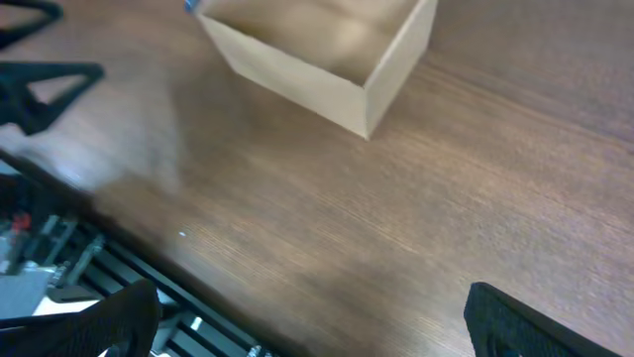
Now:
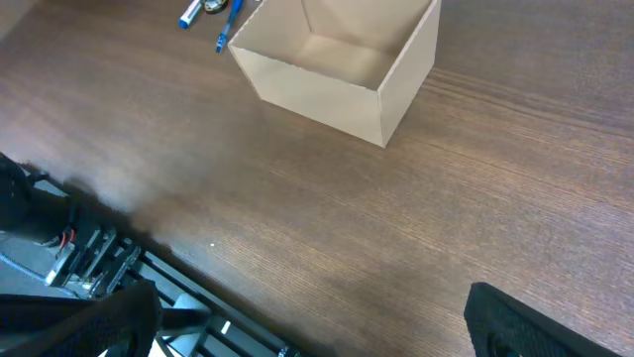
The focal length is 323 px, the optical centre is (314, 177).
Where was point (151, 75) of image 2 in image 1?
[111, 34]
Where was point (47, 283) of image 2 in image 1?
[1, 271]
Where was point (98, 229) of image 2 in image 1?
[55, 214]
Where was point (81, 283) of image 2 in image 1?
[40, 271]
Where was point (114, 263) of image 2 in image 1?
[75, 251]
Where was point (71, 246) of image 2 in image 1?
[27, 232]
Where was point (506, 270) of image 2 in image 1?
[480, 276]
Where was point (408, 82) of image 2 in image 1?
[398, 72]
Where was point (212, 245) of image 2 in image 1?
[182, 234]
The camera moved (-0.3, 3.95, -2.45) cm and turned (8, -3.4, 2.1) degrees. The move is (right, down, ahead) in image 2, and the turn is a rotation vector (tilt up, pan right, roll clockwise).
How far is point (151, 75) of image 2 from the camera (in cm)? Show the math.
Same point in image 1: (111, 34)
Lens distortion: small
Corrected for the turn = (111, 34) rotated by (-8, 3.4, -2.1) degrees = (142, 95)
Parallax in y = 95 - 75 = 20 px
Pixels from centre = 95 - 177 = -82 px
Depth = (focal length * move down - pixels from centre * move ahead) / parallax = (323 * 3.95 - (-82) * (-2.45)) / 20 = (1275.85 - 200.9) / 20 = 1074.95 / 20 = 53.7 cm
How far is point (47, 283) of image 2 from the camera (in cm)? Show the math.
Same point in image 1: (1, 271)
Lens distortion: small
Corrected for the turn = (1, 271) rotated by (-8, 3.4, -2.1) degrees = (25, 327)
Parallax in y = 327 - 283 = 44 px
Pixels from centre = 327 - 177 = 150 px
Depth = (focal length * move down - pixels from centre * move ahead) / parallax = (323 * 3.95 - 150 * (-2.45)) / 44 = (1275.85 - (-367.5)) / 44 = 1643.35 / 44 = 37.3 cm
